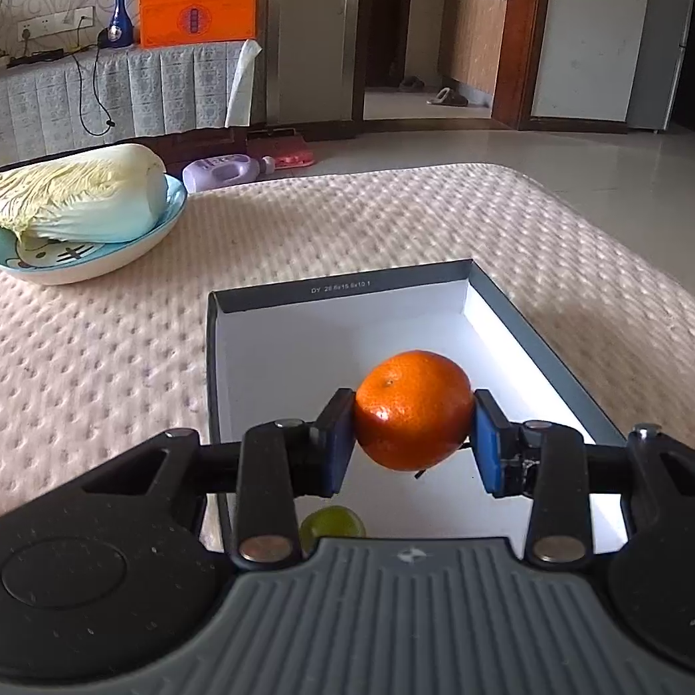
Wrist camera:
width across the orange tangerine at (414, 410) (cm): 3.6
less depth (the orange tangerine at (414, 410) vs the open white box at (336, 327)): orange tangerine
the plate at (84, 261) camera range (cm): 31.1
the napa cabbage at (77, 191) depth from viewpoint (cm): 33.5
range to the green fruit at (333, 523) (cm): 17.7
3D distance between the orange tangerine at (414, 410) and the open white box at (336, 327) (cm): 18.5
